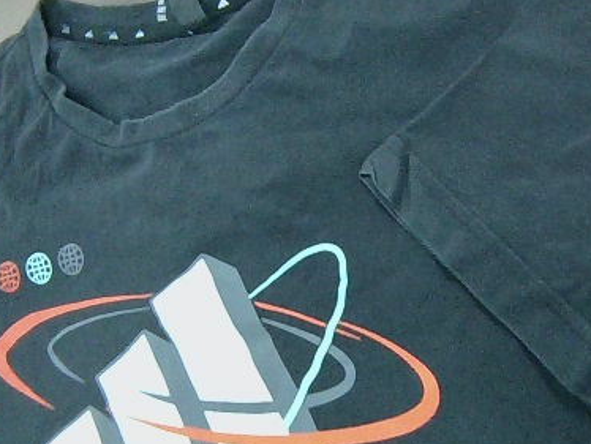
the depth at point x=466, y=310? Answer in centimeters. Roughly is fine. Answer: Roughly 31 centimetres from the viewpoint.
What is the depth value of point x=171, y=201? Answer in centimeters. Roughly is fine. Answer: Close to 40 centimetres.
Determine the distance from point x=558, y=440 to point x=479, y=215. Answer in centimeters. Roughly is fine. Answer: About 10 centimetres.
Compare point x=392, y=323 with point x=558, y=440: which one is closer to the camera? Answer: Point x=558, y=440, it seems.
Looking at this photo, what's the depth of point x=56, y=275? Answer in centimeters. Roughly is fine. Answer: About 42 centimetres.
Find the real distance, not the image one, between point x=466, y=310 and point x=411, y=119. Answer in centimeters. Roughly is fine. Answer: Just about 10 centimetres.
